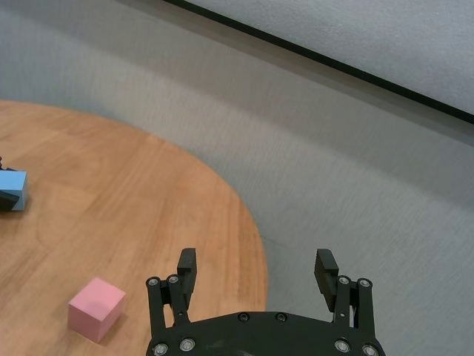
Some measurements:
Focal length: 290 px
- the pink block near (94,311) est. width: 0.039 m
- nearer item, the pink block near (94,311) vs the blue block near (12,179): The pink block
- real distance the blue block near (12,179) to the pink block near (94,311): 0.189 m
